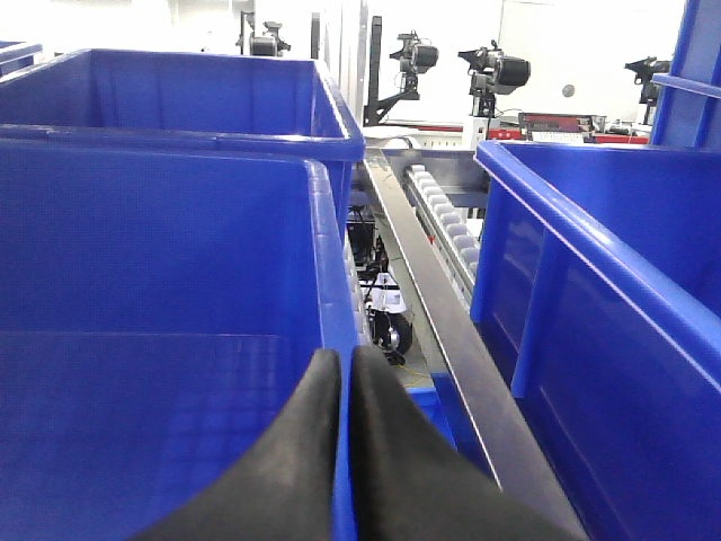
Tell me the distance between the camera and the surface at 242,198. Answer in inches. Roughly is fine.
Answer: ~16 inches
At what distance from the camera does the surface at 430,167 appear? Answer in inches. Roughly is fine.
Answer: ~41 inches
Let me check the distance from the surface at 189,129 to the surface at 284,386. Answer in inches. Roughly is fine.
Answer: ~22 inches
From where this photo was taken, how far away is the surface at 284,386? Answer in inches. Roughly is fine.
Answer: ~16 inches
